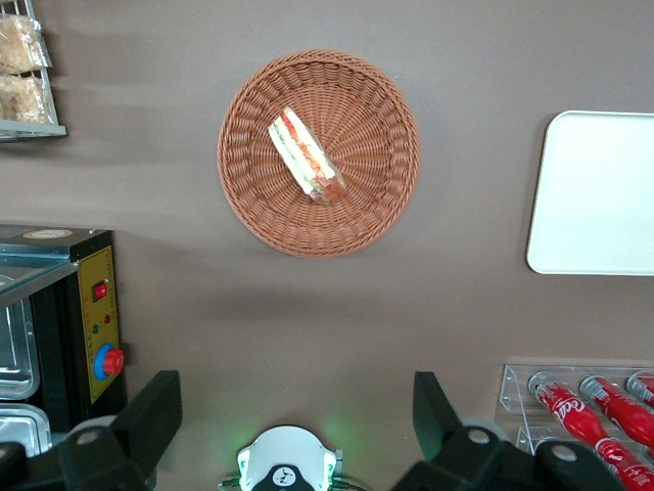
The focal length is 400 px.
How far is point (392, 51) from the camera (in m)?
0.59
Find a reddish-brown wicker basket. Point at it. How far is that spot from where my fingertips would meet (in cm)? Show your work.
Where the fingertips would meet: pixel (300, 377), depth ≈ 16.3 cm
Reddish-brown wicker basket: pixel (355, 109), depth ≈ 59.8 cm
Ahead = object depth - fingertip depth = 59.8 - 16.3 = 43.5 cm
Right of the fingertips ≈ 5.0 cm
Down from the fingertips ≈ -26.5 cm
Total distance = √(ahead² + right² + down²) = √(43.5² + 5.0² + (-26.5)²) = 51.2 cm
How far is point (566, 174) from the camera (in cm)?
64.5
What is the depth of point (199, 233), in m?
0.65
